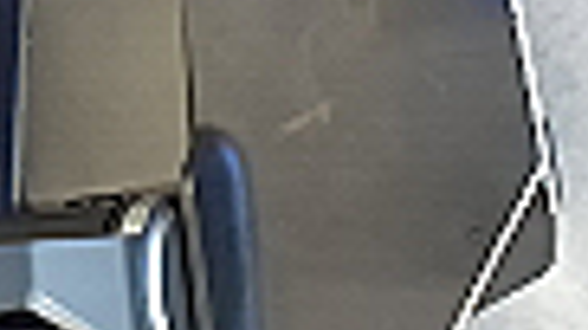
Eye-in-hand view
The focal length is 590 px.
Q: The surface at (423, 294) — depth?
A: Maybe 39.2 centimeters.
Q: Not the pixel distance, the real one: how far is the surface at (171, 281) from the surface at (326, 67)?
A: Approximately 18.5 centimeters.
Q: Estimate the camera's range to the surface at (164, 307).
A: It's 35.2 centimeters away.
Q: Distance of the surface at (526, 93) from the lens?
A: It's 40.4 centimeters away.
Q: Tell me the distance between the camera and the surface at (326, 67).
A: The camera is 42.7 centimeters from the surface at (326, 67).
